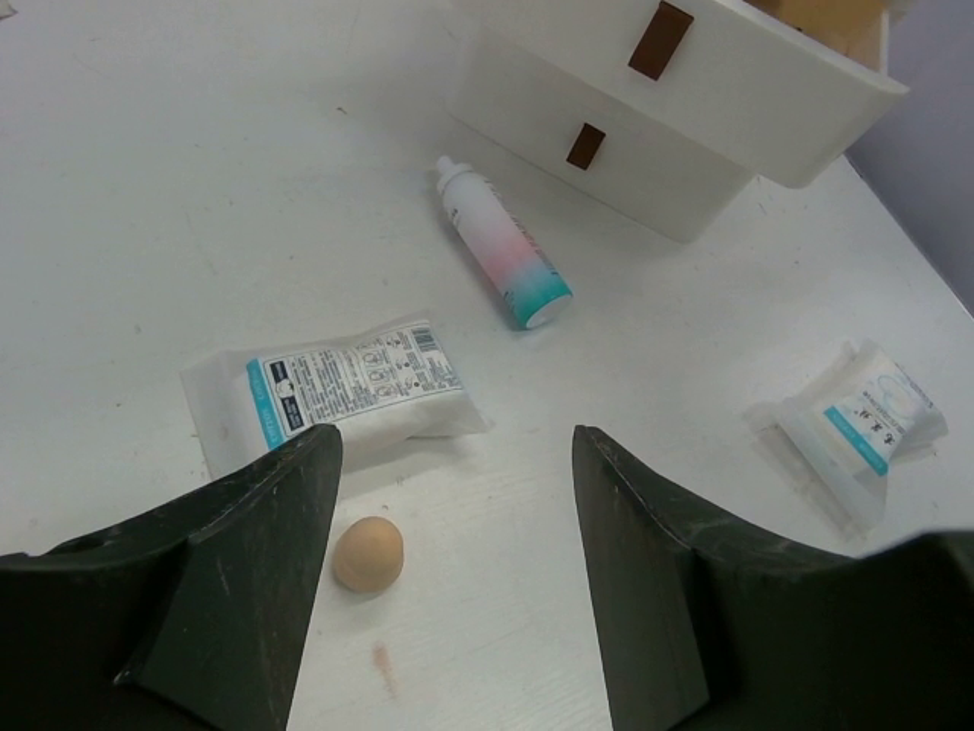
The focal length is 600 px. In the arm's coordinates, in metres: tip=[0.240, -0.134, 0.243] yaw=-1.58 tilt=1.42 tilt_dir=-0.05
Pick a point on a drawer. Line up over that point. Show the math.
Drawer: at (749, 87)
Where the gripper would land: (350, 591)
Error right in the image ~ 0.176 m
Error up in the image ~ 0.253 m
Image right, in the arm's axes = (cos(yaw), sin(yaw)) = (cos(-1.58), sin(-1.58)) = (-0.009, -1.000)
Image up, in the arm's axes = (-sin(yaw), cos(yaw)) = (1.000, -0.009)
Move = error right * image right + error up * image up = 0.176 * (-0.009, -1.000) + 0.253 * (1.000, -0.009) = (0.251, -0.178) m
New position = tip + move = (0.240, -0.134) + (0.251, -0.178) = (0.491, -0.312) m
Length of the move = sqrt(0.251**2 + (-0.178)**2) = 0.308 m
Lined up before moving (within 0.02 m)? 0.308 >= 0.02, so no
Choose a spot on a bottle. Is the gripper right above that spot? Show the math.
Bottle: at (533, 288)
Where the gripper would land: (350, 591)
Error right in the image ~ 0.103 m
Error up in the image ~ 0.208 m
Image right, in the arm's axes = (cos(yaw), sin(yaw)) = (cos(-1.58), sin(-1.58)) = (-0.009, -1.000)
Image up, in the arm's axes = (-sin(yaw), cos(yaw)) = (1.000, -0.009)
Move = error right * image right + error up * image up = 0.103 * (-0.009, -1.000) + 0.208 * (1.000, -0.009) = (0.207, -0.105) m
New position = tip + move = (0.240, -0.134) + (0.207, -0.105) = (0.447, -0.239) m
Length of the move = sqrt(0.207**2 + (-0.105)**2) = 0.232 m
Lined up (within 0.02 m)? 0.232 >= 0.02, so no
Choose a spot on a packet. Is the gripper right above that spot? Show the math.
Packet: at (384, 384)
Where the gripper would land: (350, 591)
Error right in the image ~ 0.003 m
Error up in the image ~ 0.111 m
Image right, in the arm's axes = (cos(yaw), sin(yaw)) = (cos(-1.58), sin(-1.58)) = (-0.009, -1.000)
Image up, in the arm's axes = (-sin(yaw), cos(yaw)) = (1.000, -0.009)
Move = error right * image right + error up * image up = 0.003 * (-0.009, -1.000) + 0.111 * (1.000, -0.009) = (0.111, -0.004) m
New position = tip + move = (0.240, -0.134) + (0.111, -0.004) = (0.351, -0.138) m
Length of the move = sqrt(0.111**2 + (-0.004)**2) = 0.111 m
Lined up (within 0.02 m)? 0.111 >= 0.02, so no
